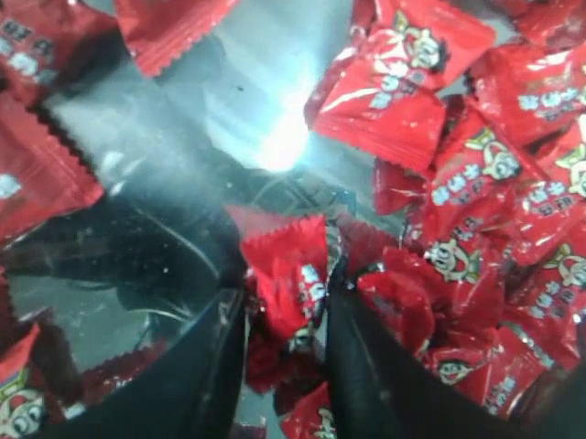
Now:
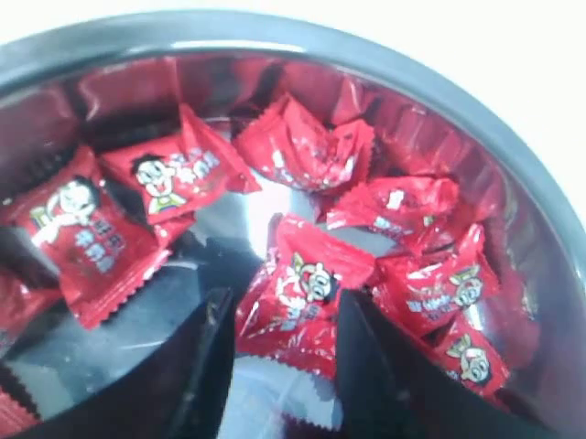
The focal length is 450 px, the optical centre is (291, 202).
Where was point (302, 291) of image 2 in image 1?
[405, 54]
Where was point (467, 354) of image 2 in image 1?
[579, 167]
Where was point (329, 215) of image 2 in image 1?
out of view
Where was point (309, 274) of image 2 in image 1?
[414, 39]
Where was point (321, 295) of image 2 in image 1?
[427, 64]
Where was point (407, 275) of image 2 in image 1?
[526, 64]
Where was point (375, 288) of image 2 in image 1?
[481, 80]
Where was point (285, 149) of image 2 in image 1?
out of view
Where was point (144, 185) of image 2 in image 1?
out of view
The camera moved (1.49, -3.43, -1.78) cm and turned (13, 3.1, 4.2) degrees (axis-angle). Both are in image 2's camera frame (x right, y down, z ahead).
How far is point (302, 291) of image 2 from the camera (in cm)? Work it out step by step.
Match in image 1: (405, 54)
Lens distortion: small
With the camera's turn undone = (405, 54) rotated by (-13, -3.1, -4.2) degrees = (368, 155)
Disparity in y = 155 − 291 = -136 px
Pixels from centre = 155 − 202 = -47 px
Depth = (focal length × move down − pixels from centre × move ahead) / disparity = (450 × (-3.43) − (-47) × (-1.78)) / (-136) = (-1543.5 − 83.66) / (-136) = -1627.16 / (-136) = 12.0 cm
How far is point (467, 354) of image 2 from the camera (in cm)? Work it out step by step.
Match in image 1: (579, 167)
Lens distortion: small
With the camera's turn undone = (579, 167) rotated by (-13, -3.1, -4.2) degrees = (547, 249)
Disparity in y = 249 − 354 = -105 px
Pixels from centre = 249 − 202 = 47 px
Depth = (focal length × move down − pixels from centre × move ahead) / disparity = (450 × (-3.43) − 47 × (-1.78)) / (-105) = (-1543.5 − (-83.66)) / (-105) = -1459.84 / (-105) = 13.9 cm
